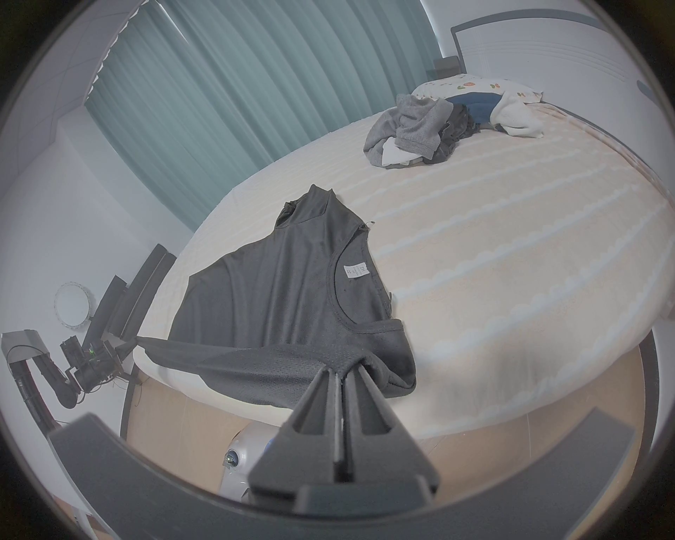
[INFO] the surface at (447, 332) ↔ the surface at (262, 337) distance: 23.8 cm
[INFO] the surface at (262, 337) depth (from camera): 24.6 cm
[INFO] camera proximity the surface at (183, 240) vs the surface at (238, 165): the surface at (238, 165)
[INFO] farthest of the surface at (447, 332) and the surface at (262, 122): the surface at (262, 122)
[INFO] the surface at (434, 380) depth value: 13.9 cm
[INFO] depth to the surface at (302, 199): 47.1 cm
